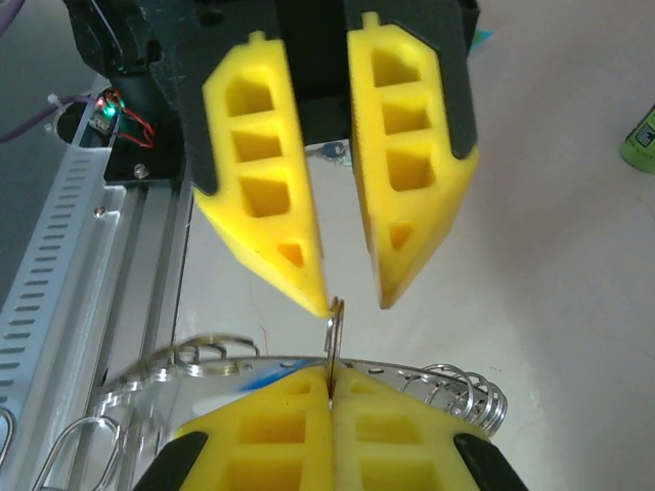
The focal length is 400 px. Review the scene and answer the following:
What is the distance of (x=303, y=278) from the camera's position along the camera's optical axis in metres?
0.089

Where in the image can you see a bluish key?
[262, 380]

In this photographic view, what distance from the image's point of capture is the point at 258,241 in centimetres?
8.9

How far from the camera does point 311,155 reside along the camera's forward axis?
392mm

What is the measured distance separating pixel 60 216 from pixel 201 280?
0.147 metres

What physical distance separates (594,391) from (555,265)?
0.100 metres

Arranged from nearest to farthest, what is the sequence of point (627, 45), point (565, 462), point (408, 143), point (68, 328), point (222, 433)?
point (222, 433), point (408, 143), point (565, 462), point (68, 328), point (627, 45)

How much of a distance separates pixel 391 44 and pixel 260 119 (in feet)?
0.116

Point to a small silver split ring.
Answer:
(334, 326)

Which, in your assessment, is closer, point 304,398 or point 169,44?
point 304,398

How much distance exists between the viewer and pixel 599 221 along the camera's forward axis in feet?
1.155

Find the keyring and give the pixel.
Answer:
[460,395]

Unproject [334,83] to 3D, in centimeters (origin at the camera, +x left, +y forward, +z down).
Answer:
(-0.3, 13.2, -5.3)

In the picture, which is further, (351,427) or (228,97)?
(228,97)

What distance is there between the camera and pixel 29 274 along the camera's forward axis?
316 mm

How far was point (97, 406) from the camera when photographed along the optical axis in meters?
0.264

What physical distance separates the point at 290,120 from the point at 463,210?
295 mm

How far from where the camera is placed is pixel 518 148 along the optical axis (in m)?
0.400

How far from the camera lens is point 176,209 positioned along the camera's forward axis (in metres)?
0.355

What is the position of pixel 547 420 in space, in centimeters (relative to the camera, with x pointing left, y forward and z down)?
(-14.6, 26.2, 11.5)
